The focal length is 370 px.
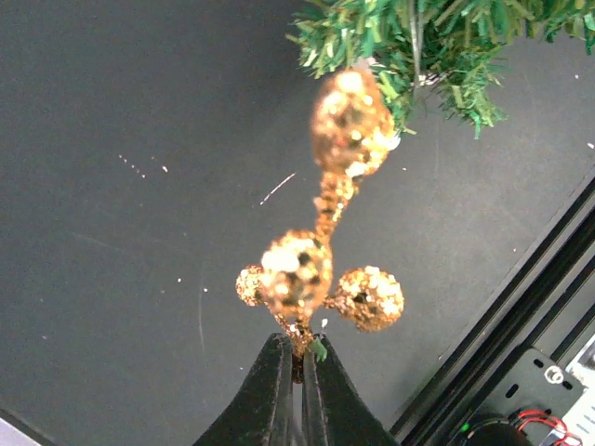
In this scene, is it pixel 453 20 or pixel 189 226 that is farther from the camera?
pixel 189 226

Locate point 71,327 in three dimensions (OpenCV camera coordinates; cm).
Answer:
(-21.2, 9.5, 33.8)

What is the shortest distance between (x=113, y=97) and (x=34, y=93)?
0.07m

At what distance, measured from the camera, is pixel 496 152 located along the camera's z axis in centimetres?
32.6

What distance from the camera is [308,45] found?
16.9 centimetres

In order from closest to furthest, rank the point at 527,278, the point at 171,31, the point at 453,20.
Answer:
1. the point at 453,20
2. the point at 171,31
3. the point at 527,278

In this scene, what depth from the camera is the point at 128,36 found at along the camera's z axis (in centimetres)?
31.6

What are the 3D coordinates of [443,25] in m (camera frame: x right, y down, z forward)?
(0.059, -0.081, 0.146)

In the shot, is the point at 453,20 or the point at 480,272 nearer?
the point at 453,20

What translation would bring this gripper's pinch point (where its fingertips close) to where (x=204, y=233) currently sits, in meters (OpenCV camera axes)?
(-0.085, -0.026, 0.235)

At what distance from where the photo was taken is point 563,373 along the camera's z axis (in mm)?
335

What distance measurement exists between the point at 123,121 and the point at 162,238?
0.358 feet

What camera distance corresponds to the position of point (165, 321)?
13.27 inches

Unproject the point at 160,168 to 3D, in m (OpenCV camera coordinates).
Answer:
(-0.124, -0.051, 0.325)

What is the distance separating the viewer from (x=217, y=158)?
12.79 inches

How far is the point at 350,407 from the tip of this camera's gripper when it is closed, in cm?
3.9

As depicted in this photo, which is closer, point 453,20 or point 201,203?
point 453,20

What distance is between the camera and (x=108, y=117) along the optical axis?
32.1 cm

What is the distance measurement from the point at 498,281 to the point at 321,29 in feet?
0.95

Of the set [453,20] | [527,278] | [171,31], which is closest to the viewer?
[453,20]

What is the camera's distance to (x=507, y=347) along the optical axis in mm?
343

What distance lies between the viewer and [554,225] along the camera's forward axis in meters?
0.33

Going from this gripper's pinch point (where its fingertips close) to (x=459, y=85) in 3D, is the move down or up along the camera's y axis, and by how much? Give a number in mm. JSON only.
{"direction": "up", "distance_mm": 94}

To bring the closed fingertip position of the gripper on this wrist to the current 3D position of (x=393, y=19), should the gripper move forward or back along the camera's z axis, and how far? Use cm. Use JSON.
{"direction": "forward", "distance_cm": 4.6}

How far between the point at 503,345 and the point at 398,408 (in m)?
0.12

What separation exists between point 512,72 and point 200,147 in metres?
0.28

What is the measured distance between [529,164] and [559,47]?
0.342 ft
